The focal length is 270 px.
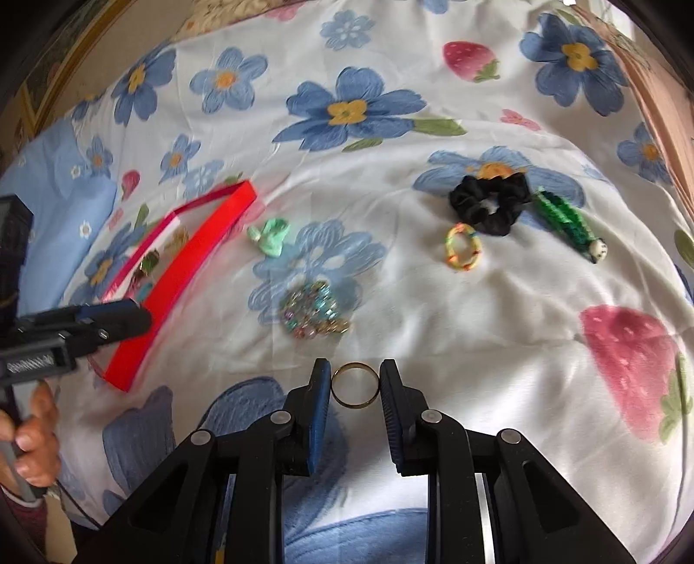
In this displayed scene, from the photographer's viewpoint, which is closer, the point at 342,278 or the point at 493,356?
the point at 493,356

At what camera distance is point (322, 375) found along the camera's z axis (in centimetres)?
10.2

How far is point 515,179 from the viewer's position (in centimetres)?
16.9

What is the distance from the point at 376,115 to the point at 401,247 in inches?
13.52

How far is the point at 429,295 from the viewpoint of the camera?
163mm

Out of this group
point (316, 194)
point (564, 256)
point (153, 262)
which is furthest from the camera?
point (153, 262)

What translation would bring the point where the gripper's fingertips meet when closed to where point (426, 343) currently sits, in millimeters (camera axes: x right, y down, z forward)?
(40, -11, 13)

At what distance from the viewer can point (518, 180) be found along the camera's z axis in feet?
0.549

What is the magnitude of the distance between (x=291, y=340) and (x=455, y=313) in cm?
10.3

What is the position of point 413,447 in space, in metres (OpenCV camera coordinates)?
(0.018, 0.043, 0.067)

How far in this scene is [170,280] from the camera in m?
0.213

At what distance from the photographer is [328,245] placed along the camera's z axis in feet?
0.715

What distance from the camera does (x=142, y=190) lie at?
1.693ft

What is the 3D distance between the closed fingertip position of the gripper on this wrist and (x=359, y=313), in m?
0.047

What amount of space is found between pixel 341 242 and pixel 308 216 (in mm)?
57

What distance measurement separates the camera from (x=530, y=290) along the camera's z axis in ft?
0.472

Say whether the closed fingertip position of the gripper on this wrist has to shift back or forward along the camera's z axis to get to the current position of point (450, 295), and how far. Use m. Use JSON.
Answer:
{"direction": "forward", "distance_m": 0.030}

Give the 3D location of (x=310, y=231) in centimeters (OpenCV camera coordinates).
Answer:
(-3.8, -6.0, 23.6)

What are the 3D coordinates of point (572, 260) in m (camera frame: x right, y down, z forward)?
(0.162, -0.027, 0.147)

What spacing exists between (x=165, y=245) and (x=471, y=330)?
43.2cm

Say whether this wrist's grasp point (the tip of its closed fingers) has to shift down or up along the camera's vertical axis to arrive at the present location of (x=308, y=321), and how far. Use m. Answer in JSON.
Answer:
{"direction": "up", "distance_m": 0.021}

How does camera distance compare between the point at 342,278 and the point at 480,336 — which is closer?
the point at 480,336

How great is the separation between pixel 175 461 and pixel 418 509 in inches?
3.79

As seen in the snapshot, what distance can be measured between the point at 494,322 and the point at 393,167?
214 millimetres

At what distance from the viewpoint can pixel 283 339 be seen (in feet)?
0.556

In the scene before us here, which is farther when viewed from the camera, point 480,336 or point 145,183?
point 145,183

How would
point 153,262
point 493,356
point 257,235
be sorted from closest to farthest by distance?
point 493,356 < point 257,235 < point 153,262
